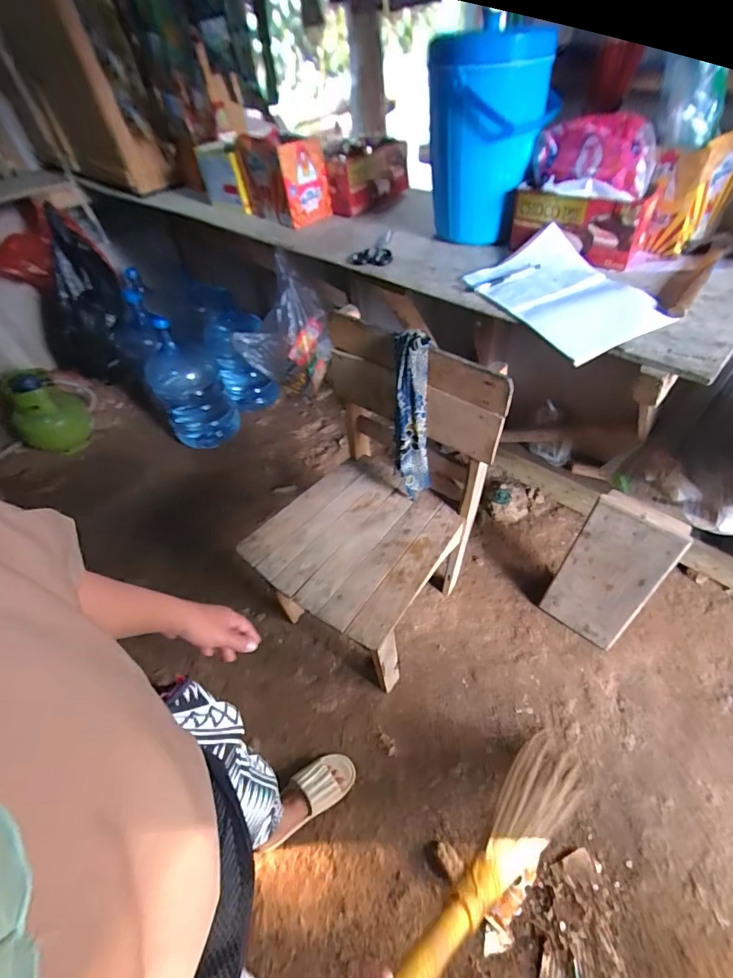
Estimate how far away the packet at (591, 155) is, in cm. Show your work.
Edge pixels: (530, 159), (657, 158)
Real size ≈ 22.3 cm
Apparent size = √((657 − 530)² + (159 − 158)²) = 127 px
Focal length ≈ 420 px
Depth = focal length × real size / apparent size = 420 × 22.3 / 127 = 73.7 cm
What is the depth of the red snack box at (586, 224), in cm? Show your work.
Edge pixels: (510, 225), (647, 233)
Real size ≈ 26.0 cm
Apparent size = √((647 − 510)² + (233 − 225)²) = 137 px
Depth = focal length × real size / apparent size = 420 × 26.0 / 137 = 79.7 cm
